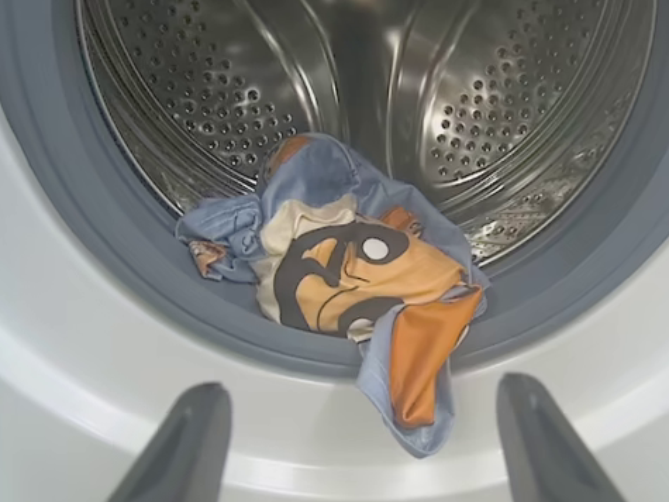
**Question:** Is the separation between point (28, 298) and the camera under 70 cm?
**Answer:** yep

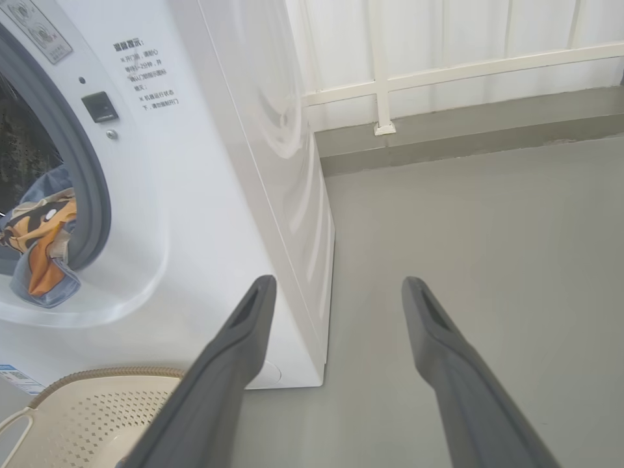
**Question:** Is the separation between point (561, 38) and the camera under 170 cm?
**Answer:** yep

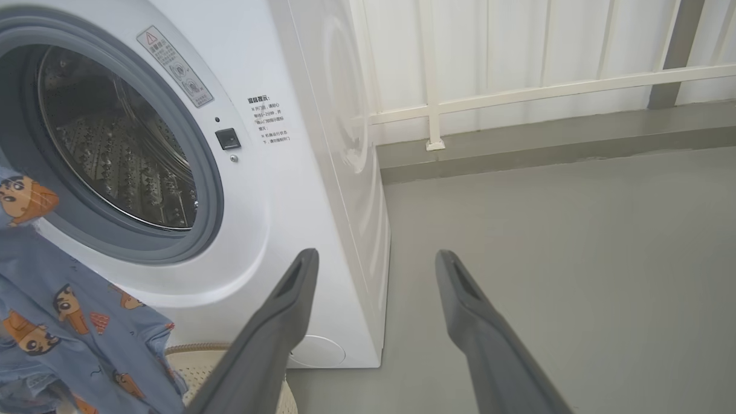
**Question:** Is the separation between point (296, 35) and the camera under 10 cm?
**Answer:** nope

